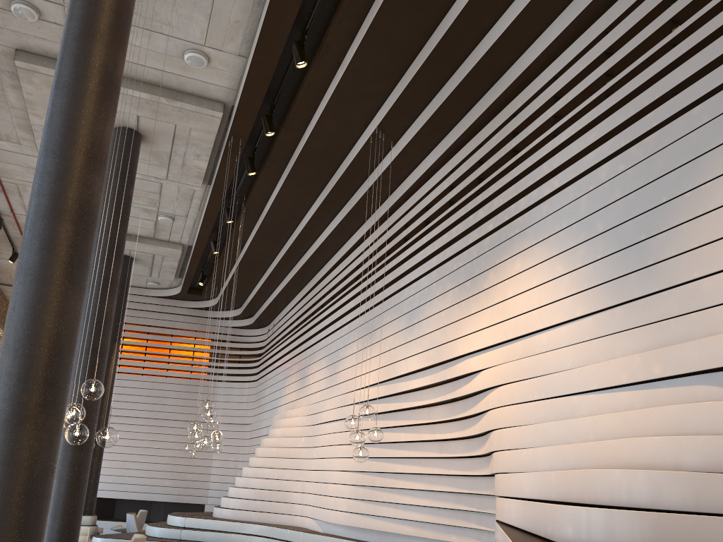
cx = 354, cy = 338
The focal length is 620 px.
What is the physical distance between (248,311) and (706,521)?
13.5m

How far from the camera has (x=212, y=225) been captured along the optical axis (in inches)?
437

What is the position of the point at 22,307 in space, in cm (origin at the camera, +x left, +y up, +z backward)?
(177, 17, -333)

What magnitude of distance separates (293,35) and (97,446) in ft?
29.6

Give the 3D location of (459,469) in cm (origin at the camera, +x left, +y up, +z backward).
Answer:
(-111, -138, -654)

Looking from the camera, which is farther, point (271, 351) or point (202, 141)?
point (271, 351)

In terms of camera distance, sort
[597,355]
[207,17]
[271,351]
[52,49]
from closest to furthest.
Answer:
[597,355]
[207,17]
[52,49]
[271,351]

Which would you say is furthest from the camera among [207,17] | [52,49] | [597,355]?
[52,49]

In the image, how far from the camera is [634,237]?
13.0 feet

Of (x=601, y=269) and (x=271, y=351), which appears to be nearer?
(x=601, y=269)

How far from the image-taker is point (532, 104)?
5.41 meters

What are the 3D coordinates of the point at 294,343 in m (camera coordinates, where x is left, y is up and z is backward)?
(1.18, -0.10, -12.19)

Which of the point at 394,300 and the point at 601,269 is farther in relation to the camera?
the point at 394,300

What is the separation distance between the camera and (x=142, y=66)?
7151 mm

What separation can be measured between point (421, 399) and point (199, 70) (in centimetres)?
453

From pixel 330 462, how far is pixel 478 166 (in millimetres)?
4779

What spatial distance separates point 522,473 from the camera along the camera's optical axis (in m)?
4.28

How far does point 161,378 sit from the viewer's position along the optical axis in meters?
15.7

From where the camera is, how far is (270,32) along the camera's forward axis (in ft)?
20.3

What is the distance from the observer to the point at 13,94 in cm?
787

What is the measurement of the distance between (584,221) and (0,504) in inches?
158

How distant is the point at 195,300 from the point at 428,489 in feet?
34.6

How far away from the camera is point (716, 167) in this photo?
344 cm
